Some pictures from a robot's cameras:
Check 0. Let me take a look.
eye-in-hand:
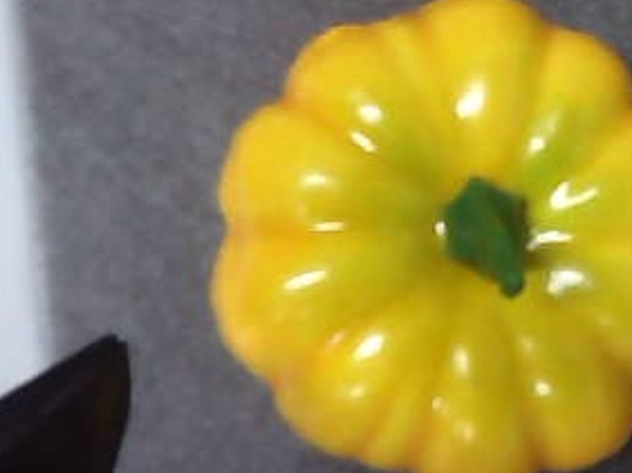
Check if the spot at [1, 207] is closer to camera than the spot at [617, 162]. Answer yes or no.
no

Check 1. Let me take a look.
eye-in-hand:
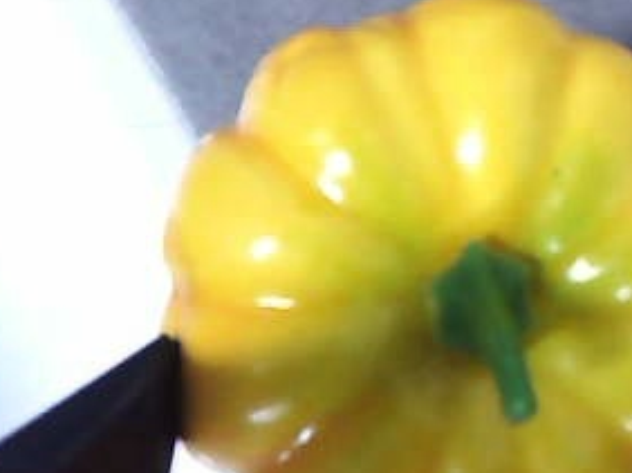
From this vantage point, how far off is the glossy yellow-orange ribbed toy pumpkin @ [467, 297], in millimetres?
approx. 111mm

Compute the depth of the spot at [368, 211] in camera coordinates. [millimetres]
approx. 113mm

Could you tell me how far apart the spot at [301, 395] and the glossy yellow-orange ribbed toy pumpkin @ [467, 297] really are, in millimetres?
approx. 21mm

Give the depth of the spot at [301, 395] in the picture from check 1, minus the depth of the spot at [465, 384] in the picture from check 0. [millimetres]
-33mm

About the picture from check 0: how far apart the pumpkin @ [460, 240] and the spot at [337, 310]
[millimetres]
approx. 20mm

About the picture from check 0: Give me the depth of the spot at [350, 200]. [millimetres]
approx. 148mm

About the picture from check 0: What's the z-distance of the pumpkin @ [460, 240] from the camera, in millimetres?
approx. 145mm

